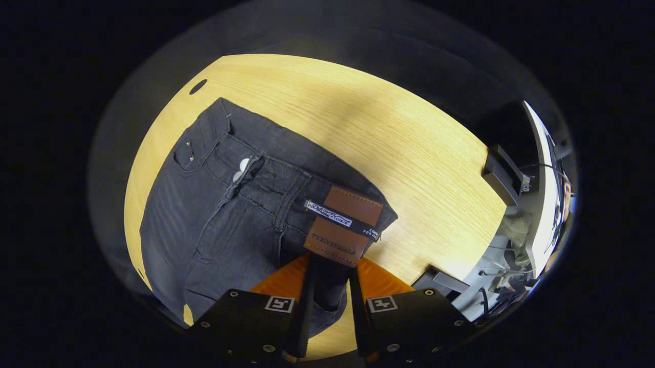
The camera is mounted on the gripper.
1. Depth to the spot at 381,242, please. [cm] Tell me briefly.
Measured from the camera, the spot at 381,242 is 14.3 centimeters away.
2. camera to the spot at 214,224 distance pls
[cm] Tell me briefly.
Seen from the camera, the spot at 214,224 lies at a depth of 14.8 centimeters.
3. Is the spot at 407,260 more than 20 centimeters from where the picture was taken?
no
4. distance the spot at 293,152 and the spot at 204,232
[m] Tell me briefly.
The distance from the spot at 293,152 to the spot at 204,232 is 0.150 meters.
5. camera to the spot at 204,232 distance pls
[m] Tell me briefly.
From the viewpoint of this photo, the spot at 204,232 is 0.147 meters away.
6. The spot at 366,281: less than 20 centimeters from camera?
yes
